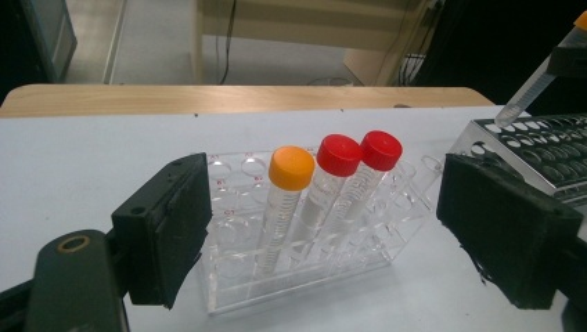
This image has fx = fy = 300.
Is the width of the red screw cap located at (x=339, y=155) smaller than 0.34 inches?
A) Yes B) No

B)

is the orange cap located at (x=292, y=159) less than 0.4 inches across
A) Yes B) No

B)

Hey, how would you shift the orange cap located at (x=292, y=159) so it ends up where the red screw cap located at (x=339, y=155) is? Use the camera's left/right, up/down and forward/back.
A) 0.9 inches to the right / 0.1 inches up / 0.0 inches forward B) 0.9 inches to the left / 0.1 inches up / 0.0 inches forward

A)

